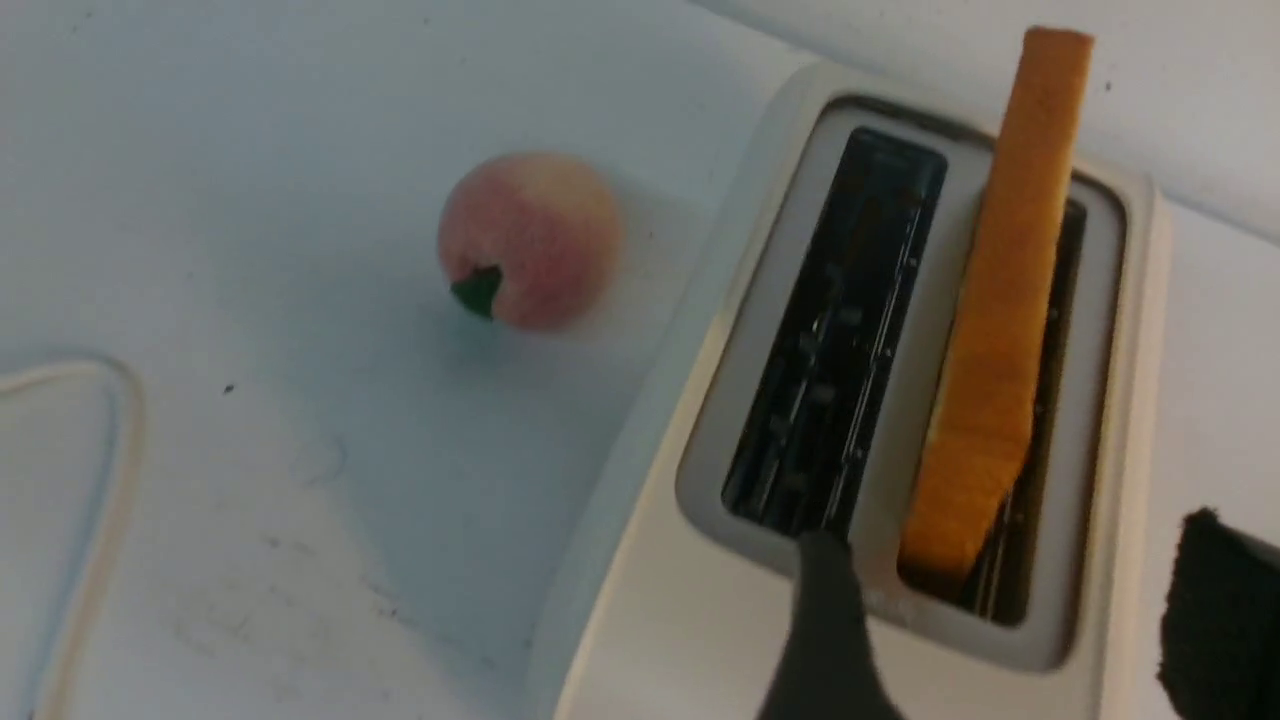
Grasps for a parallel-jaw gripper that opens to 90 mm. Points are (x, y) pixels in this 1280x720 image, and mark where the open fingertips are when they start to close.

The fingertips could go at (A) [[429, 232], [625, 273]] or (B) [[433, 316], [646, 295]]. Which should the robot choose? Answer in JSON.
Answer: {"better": "A", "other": "slips"}

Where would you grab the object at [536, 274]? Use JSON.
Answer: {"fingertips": [[425, 246], [632, 237]]}

